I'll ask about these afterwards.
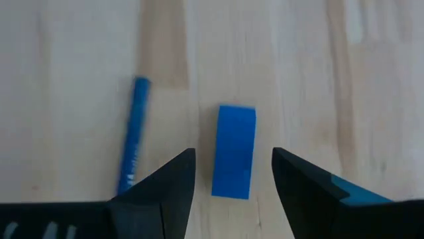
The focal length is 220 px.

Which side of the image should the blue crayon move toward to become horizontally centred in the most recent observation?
right
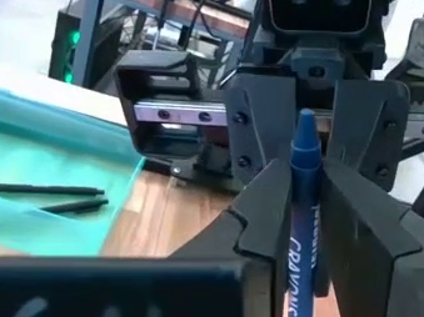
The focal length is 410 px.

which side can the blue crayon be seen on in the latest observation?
right
